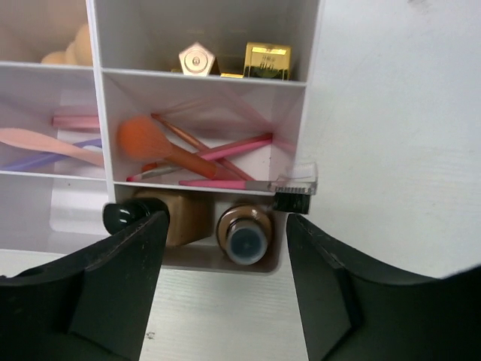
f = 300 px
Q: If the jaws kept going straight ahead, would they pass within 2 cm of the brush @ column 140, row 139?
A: No.
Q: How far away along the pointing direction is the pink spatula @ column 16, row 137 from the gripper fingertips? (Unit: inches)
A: 2.3
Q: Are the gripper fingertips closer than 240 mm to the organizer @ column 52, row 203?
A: Yes.
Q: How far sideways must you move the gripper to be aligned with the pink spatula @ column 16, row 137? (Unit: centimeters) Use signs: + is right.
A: -13.7
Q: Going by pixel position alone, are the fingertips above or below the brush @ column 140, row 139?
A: Below.
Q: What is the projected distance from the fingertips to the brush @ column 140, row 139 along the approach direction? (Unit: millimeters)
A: 29
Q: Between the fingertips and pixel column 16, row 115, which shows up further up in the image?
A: Pixel column 16, row 115.
